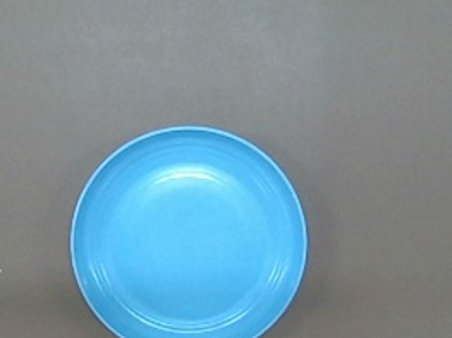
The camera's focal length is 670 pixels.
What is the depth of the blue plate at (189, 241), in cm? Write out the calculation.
Real span ~ 19.6 cm
Edges: (106, 325), (271, 160)
Span in the image = sqrt((271 - 106)**2 + (325 - 160)**2) = 233 px
Depth = focal length * real span / span in the image = 670 * 19.6 / 233 = 56.4 cm
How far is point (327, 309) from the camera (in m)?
0.589
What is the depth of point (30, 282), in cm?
58.8
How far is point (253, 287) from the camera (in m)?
0.577
